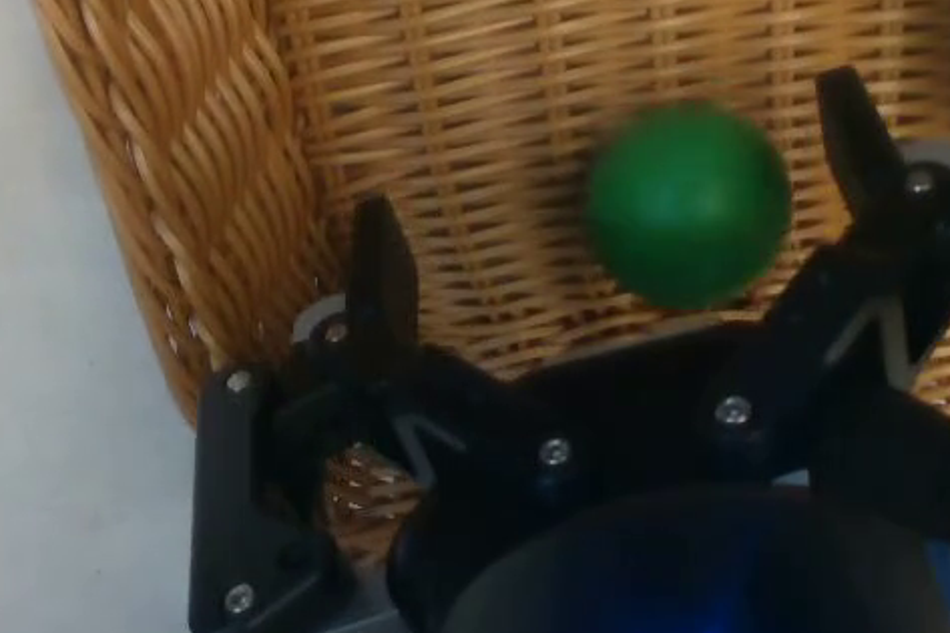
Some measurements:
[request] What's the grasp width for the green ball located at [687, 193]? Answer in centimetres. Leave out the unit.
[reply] 4.3
